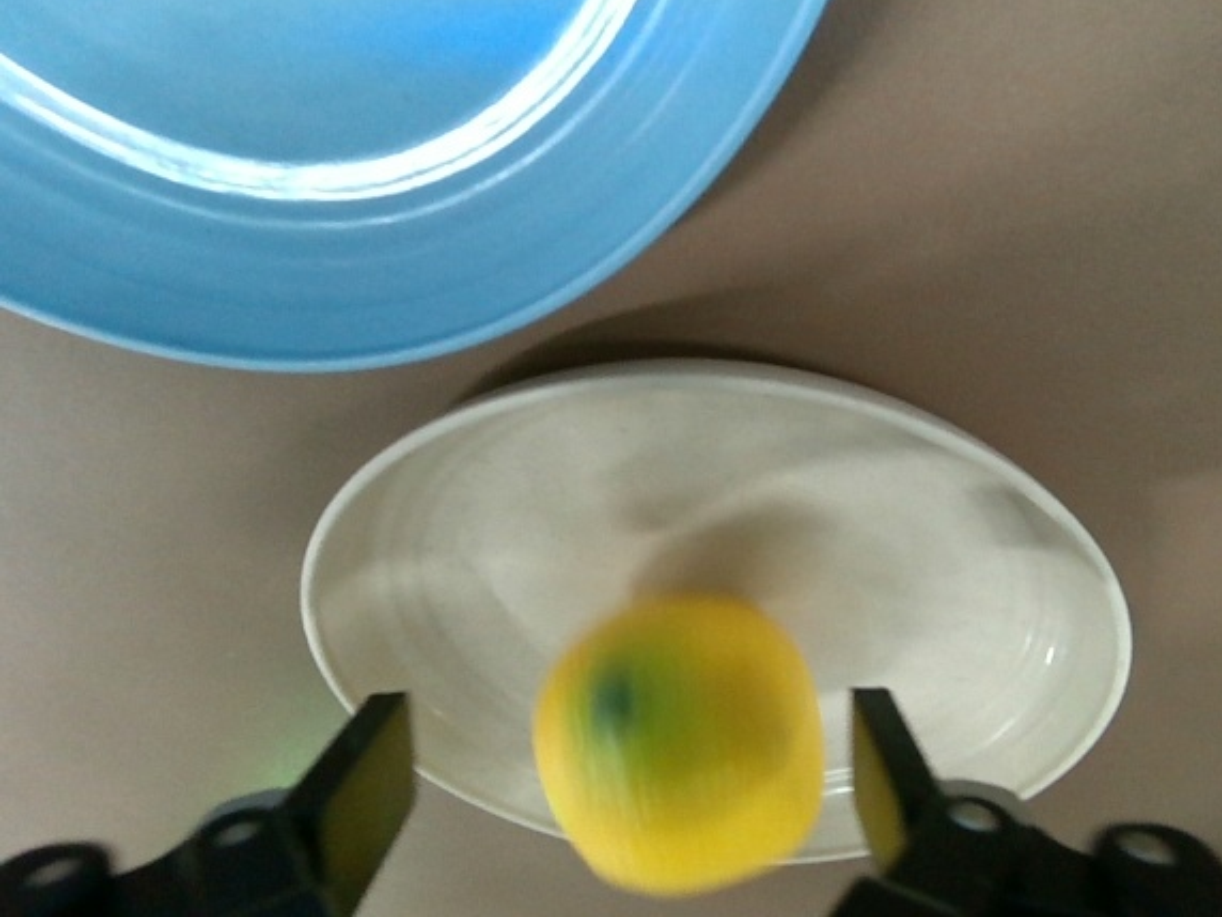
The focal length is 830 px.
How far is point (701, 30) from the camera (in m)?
0.109
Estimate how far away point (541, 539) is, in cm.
19.0
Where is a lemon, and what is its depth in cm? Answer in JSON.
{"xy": [680, 744], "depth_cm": 16.2}
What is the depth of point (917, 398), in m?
0.171
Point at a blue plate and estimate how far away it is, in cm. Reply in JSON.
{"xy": [409, 105], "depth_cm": 12.8}
